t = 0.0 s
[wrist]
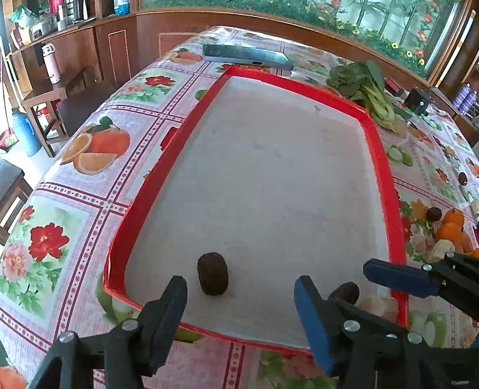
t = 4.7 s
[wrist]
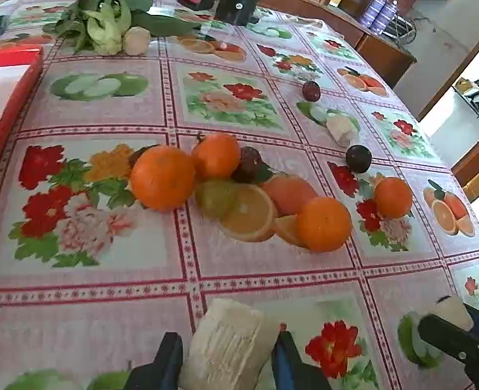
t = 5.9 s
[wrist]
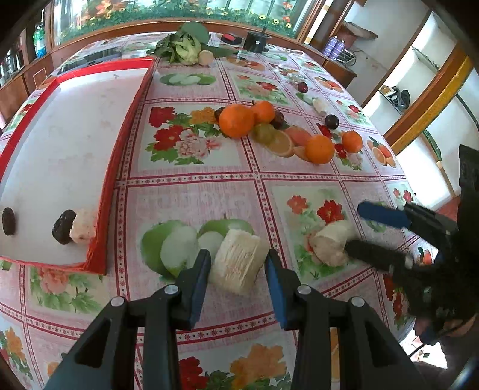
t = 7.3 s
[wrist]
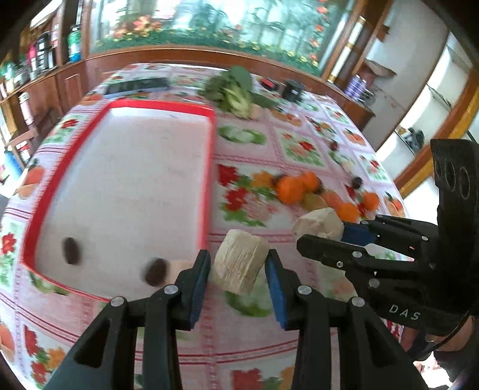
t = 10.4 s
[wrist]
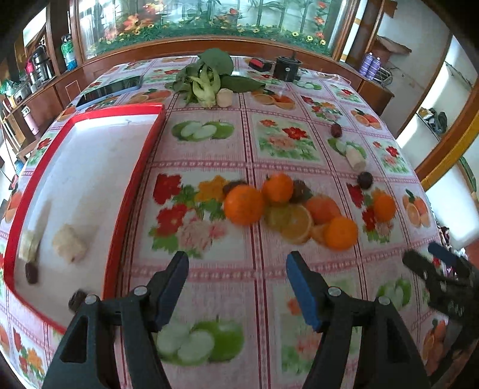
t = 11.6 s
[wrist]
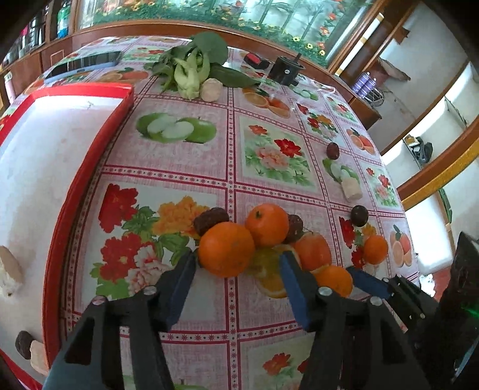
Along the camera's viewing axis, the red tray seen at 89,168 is 0.105m out.
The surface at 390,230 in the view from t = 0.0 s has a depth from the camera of 0.171m.
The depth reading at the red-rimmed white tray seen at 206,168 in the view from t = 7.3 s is 0.203m.
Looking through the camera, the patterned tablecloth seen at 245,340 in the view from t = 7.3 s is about 0.139m away.
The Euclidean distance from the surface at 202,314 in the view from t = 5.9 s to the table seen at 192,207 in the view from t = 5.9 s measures 0.081m.
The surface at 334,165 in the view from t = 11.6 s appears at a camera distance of 0.249m.
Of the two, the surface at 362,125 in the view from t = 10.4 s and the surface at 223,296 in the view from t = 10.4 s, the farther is the surface at 362,125 in the view from t = 10.4 s.
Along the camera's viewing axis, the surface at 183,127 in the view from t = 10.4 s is 0.235m out.
